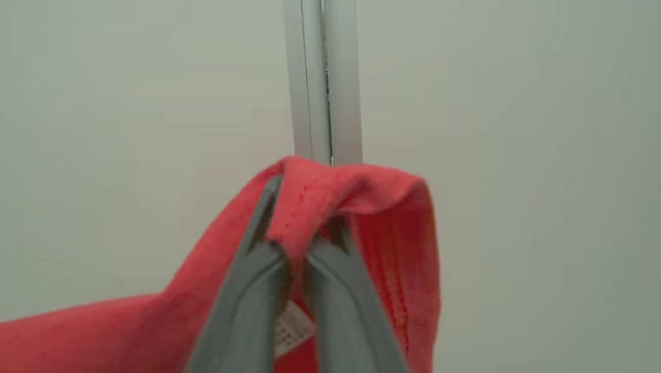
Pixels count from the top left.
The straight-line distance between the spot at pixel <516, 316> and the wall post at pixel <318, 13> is 36.7 centimetres.
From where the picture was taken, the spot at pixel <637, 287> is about 41.1 centimetres away.
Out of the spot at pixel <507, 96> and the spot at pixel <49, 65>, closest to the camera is the spot at pixel <507, 96>.
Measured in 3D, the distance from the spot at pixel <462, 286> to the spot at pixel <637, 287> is 15.6 centimetres.
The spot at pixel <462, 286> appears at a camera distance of 44.1 centimetres.
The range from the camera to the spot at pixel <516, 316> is 43.7 centimetres.
